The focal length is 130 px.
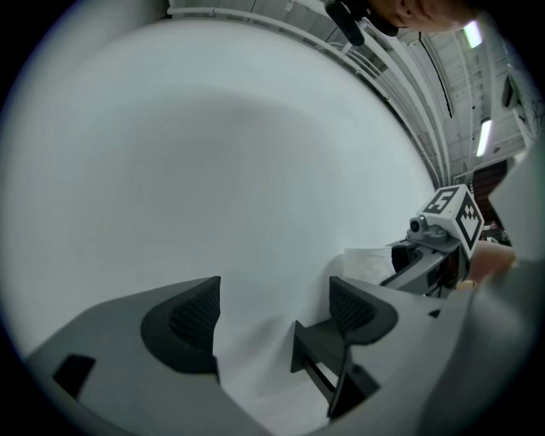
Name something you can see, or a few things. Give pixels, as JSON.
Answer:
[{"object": "dark holder bracket", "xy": [328, 353]}]

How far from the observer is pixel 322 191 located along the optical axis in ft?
0.58

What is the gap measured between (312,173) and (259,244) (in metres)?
0.12

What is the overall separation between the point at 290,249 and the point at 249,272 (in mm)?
51

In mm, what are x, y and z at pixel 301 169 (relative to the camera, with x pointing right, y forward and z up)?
(39, 169, 65)

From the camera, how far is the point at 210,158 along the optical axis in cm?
12.5

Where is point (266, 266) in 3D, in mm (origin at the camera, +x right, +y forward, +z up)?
(-8, 128, -52)

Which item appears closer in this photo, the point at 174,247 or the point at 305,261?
the point at 174,247

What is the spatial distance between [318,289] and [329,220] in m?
0.09

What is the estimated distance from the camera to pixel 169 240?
0.10 m

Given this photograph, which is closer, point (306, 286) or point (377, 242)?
point (306, 286)

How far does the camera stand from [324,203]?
17.4cm

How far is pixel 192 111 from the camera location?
0.12 m

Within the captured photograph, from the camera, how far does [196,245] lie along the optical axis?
0.11m

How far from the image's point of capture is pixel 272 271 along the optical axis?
0.13 metres

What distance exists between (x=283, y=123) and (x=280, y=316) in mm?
264

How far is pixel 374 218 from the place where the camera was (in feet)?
0.72

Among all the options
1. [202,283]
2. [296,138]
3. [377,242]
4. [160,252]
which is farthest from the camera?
[377,242]
